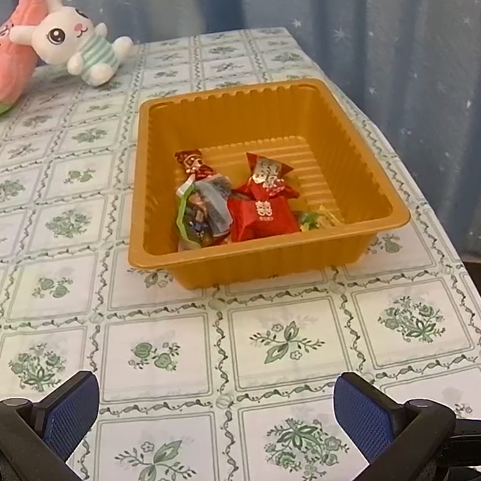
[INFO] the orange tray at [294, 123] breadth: 21.4 cm
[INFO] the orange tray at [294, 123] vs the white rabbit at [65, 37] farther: the white rabbit
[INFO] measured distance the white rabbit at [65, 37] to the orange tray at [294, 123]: 40.3 cm
